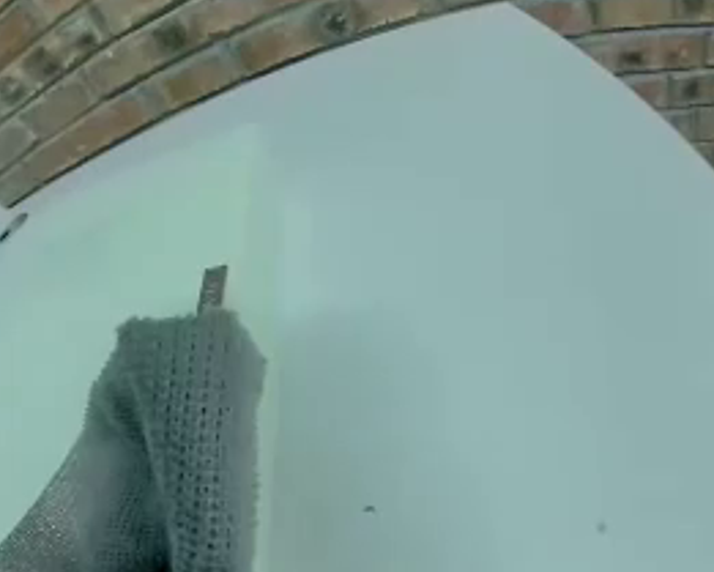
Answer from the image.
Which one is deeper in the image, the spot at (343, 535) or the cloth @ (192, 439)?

the spot at (343, 535)

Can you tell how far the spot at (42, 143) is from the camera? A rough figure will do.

501 mm

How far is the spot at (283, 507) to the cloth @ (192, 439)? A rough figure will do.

104 mm

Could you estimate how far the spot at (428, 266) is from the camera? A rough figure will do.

229 mm

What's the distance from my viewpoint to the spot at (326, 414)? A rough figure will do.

181 mm

